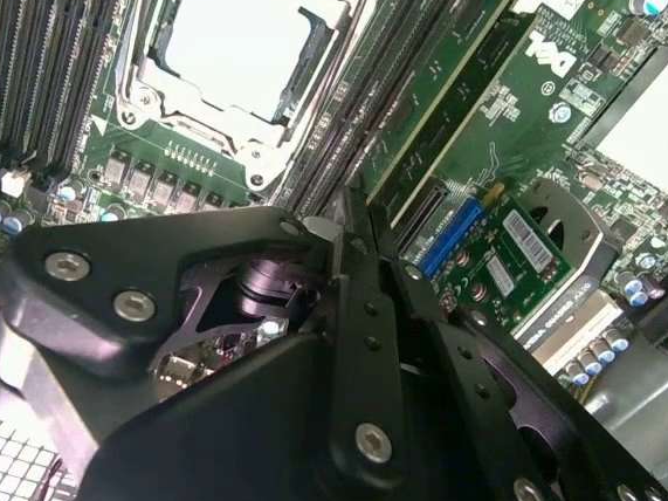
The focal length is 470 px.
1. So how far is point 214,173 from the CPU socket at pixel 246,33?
5.9cm
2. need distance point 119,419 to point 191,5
14.1cm
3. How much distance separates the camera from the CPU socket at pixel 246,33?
15.9cm
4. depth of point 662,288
21.2cm
